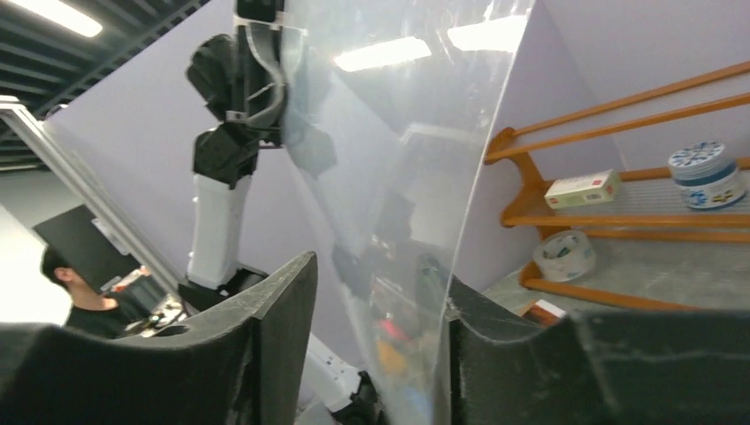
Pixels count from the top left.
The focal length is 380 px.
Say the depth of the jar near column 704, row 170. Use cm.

47.0cm

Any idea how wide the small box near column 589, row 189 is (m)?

0.054m

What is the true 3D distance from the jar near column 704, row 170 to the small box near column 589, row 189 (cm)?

18.8cm

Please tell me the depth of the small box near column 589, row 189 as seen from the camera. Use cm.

65.2cm

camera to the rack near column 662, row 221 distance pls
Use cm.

51.9cm

